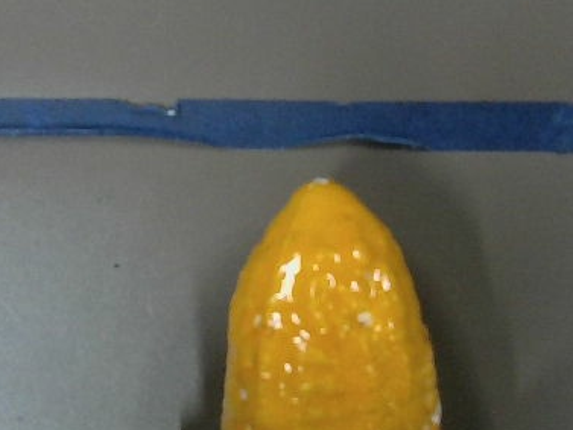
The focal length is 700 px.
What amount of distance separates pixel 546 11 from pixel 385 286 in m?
0.07

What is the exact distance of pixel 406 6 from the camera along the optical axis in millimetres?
141

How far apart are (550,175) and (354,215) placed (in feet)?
0.16

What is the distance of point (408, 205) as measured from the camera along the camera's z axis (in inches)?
5.70

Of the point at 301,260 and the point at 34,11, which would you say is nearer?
the point at 301,260

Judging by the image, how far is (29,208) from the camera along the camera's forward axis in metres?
0.15

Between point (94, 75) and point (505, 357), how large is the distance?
10.4cm

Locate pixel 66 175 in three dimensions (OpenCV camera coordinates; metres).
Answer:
(-0.046, -0.008, 0.147)

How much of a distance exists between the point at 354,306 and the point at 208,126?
0.05 m

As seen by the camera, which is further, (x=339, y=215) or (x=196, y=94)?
(x=196, y=94)

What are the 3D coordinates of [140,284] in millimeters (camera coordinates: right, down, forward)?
(-31, 15, 150)

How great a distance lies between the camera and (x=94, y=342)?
15.2 cm

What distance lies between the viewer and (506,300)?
147mm

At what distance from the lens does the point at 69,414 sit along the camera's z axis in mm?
154

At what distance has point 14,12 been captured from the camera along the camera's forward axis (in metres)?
0.14

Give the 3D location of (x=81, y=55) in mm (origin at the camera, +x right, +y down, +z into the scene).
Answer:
(-42, -33, 144)

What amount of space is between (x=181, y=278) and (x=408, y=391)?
5.6 cm

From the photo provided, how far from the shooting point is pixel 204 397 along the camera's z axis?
15.3cm

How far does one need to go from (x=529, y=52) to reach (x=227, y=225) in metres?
0.07

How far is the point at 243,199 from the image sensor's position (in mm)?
147

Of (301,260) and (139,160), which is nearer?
(301,260)
